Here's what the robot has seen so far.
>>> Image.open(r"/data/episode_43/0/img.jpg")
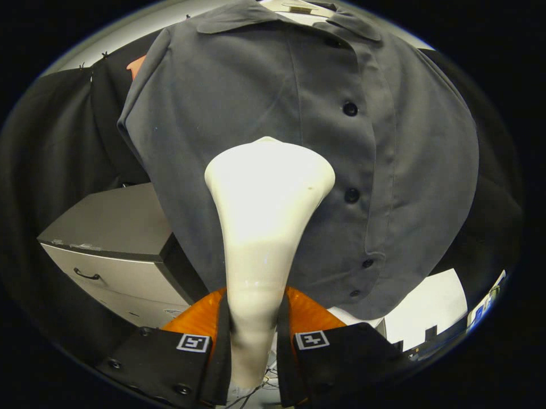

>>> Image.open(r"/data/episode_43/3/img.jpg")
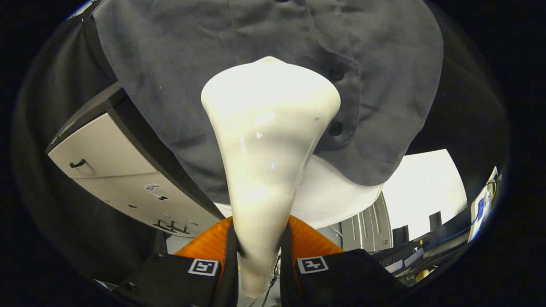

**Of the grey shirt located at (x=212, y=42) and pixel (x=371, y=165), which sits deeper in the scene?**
pixel (x=371, y=165)

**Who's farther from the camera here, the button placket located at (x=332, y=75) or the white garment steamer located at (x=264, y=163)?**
button placket

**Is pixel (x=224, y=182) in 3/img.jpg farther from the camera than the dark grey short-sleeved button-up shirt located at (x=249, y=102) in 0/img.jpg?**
Yes.

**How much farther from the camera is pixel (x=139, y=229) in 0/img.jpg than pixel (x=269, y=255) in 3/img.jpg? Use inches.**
5.2

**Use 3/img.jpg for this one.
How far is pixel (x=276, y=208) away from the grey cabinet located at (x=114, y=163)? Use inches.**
11.9

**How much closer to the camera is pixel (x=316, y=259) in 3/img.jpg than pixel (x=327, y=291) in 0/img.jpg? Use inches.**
6.2

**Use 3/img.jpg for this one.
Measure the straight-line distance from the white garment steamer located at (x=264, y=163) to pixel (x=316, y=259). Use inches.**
2.9

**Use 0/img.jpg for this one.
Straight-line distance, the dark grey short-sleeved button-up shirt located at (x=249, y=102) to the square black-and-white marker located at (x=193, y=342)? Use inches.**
7.5

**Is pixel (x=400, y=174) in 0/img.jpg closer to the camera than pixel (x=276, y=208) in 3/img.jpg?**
No.

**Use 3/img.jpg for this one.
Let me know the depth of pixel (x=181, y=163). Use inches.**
8.0

